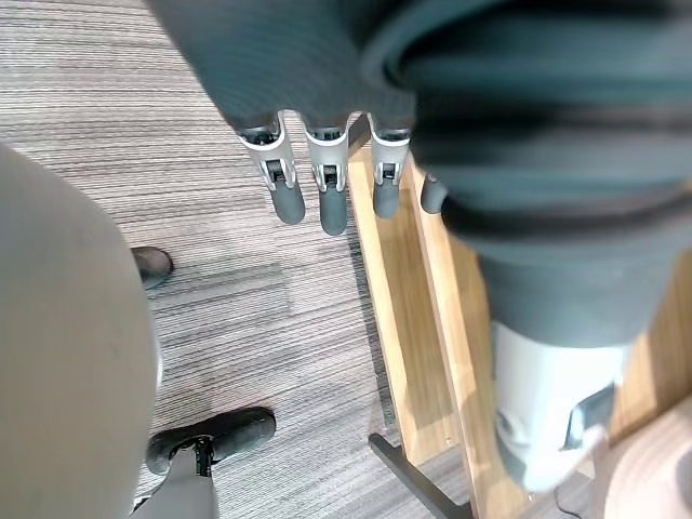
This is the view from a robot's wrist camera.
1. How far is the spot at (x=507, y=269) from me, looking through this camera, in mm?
60mm.
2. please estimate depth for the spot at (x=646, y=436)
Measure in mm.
222mm.
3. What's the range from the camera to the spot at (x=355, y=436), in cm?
63cm.
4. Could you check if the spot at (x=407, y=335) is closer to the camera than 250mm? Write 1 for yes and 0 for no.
0
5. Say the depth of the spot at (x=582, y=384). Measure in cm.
6cm.
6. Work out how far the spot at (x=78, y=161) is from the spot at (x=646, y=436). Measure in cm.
68cm.
